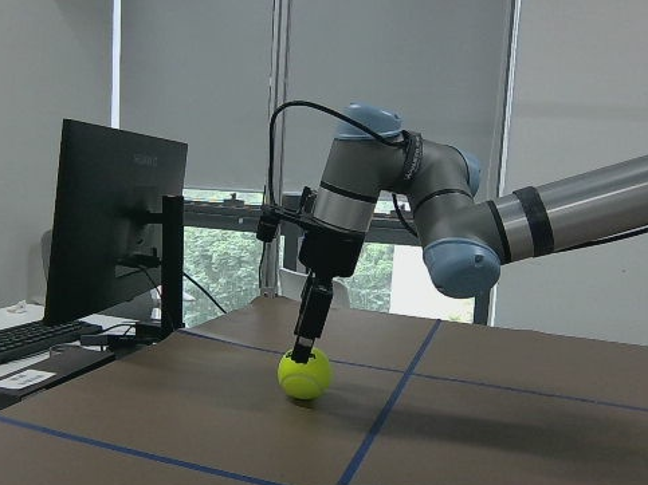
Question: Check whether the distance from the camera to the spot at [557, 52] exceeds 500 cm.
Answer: no

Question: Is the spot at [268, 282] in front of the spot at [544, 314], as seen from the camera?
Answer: yes

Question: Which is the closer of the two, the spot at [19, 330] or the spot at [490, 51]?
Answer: spot at [19, 330]

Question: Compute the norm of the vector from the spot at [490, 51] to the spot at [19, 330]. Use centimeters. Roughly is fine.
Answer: 191

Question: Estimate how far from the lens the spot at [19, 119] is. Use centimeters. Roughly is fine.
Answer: 230

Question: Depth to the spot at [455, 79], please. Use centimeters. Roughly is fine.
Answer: 244

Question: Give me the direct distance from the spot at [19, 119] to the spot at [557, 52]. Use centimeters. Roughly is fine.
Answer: 201

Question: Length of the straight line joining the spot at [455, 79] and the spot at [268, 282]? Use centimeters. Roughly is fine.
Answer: 139

